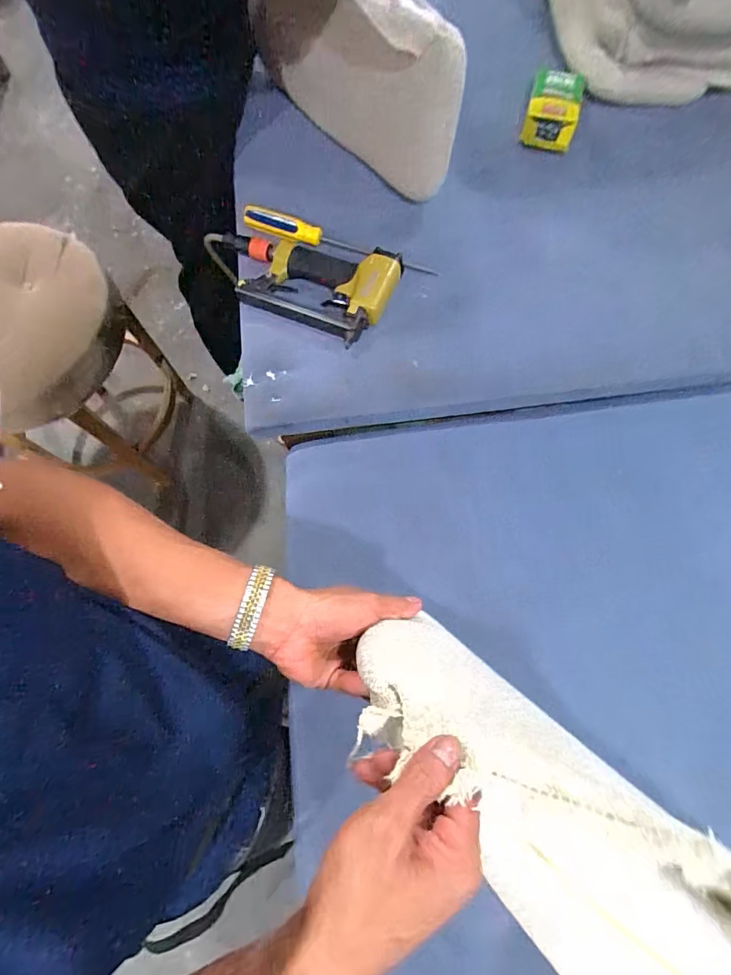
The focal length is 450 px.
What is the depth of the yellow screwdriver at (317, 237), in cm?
63.2
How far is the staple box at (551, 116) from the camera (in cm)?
66.6
